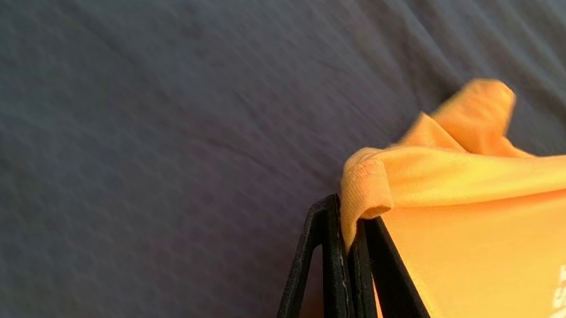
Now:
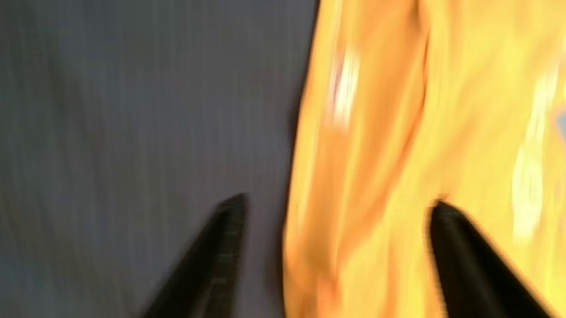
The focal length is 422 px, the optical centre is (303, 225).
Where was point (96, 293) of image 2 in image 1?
out of view
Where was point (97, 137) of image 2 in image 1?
out of view
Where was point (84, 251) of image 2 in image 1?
out of view
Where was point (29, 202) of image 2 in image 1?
out of view
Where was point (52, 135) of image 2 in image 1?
out of view
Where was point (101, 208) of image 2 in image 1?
out of view
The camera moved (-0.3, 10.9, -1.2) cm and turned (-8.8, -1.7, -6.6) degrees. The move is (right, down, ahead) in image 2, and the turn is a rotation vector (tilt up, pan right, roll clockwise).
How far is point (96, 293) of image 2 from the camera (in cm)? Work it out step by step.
Match in image 1: out of view, so can't triangulate
Depth by eye ~ 17.0 cm
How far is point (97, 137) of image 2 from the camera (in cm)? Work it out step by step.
Match in image 1: out of view, so can't triangulate
Depth by eye ~ 16.2 cm
